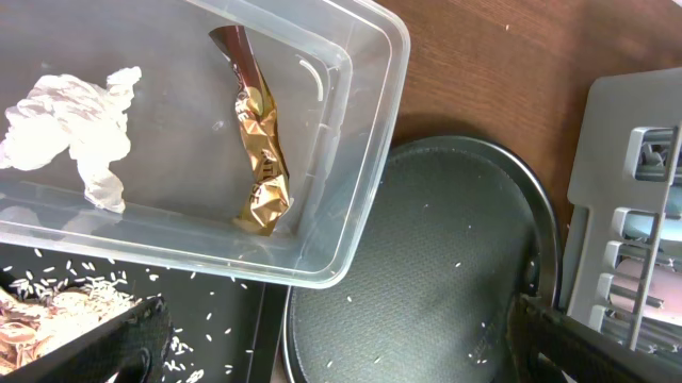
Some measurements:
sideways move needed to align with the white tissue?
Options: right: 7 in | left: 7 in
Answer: left: 7 in
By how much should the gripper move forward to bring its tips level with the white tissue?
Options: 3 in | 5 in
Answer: 5 in
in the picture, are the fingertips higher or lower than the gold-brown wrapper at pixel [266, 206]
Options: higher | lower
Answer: lower
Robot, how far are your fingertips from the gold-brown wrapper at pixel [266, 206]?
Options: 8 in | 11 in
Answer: 8 in
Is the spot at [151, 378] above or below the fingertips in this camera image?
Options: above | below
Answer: below
